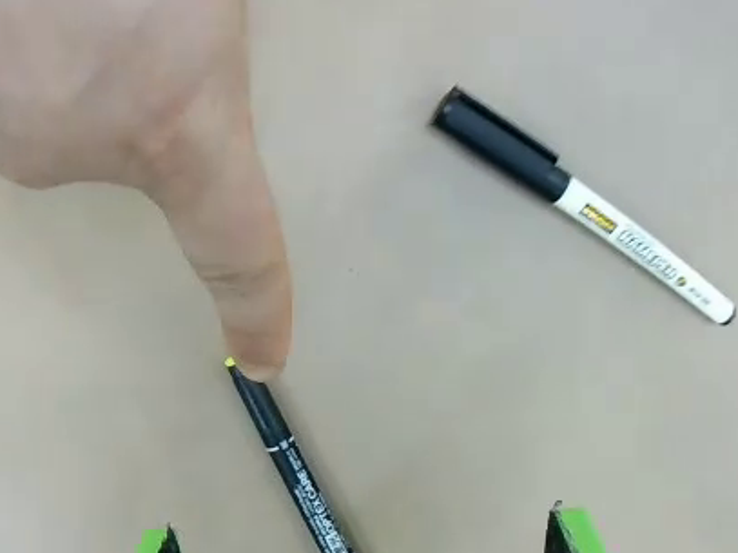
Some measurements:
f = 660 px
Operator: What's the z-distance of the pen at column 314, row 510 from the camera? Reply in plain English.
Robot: The z-distance from the camera to the pen at column 314, row 510 is 0.221m.
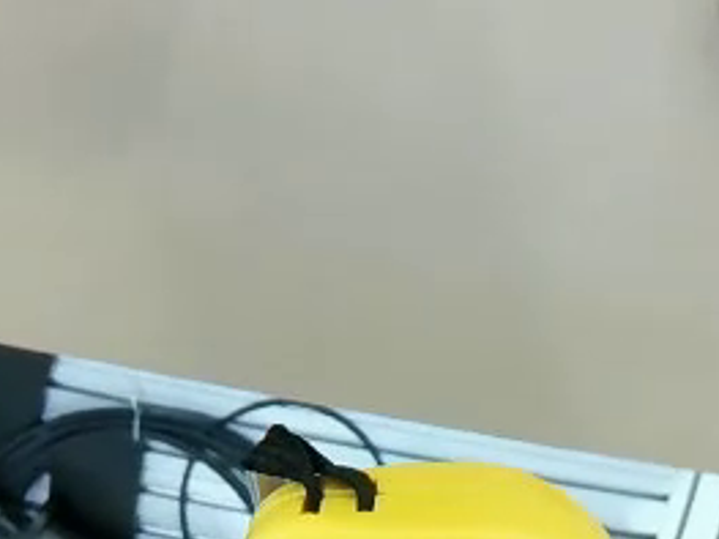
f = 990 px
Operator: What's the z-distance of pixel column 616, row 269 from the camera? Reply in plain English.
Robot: The z-distance from the camera to pixel column 616, row 269 is 0.454m.
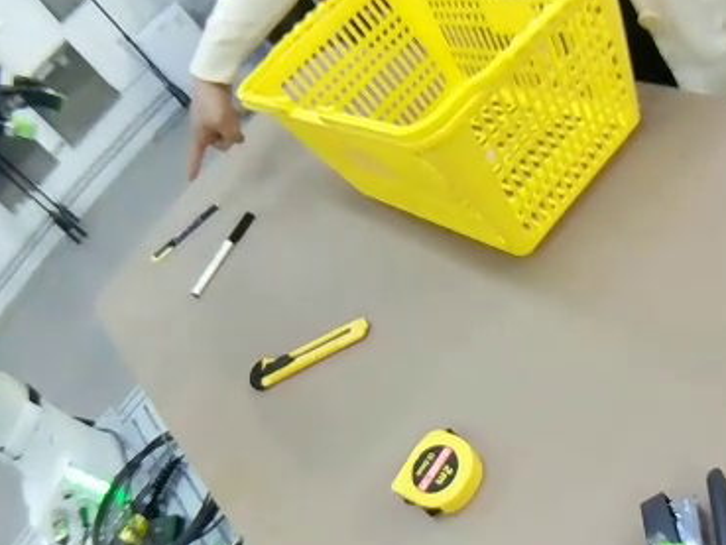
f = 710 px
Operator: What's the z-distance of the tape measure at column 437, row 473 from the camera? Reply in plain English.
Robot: The z-distance from the camera to the tape measure at column 437, row 473 is 0.504m.
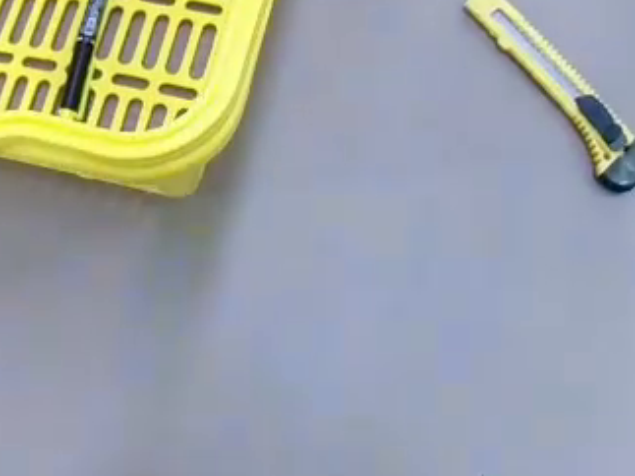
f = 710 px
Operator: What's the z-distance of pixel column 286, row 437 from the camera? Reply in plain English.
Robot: The z-distance from the camera to pixel column 286, row 437 is 0.355m.
